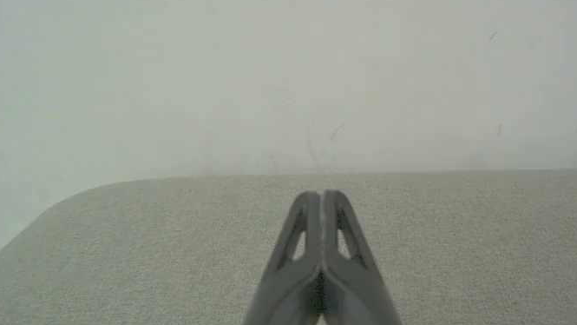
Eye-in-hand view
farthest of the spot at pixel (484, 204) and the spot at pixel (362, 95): the spot at pixel (362, 95)
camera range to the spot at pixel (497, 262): 295 mm
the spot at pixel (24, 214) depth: 734 mm
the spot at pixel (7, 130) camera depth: 651 mm
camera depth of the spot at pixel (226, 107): 600 mm
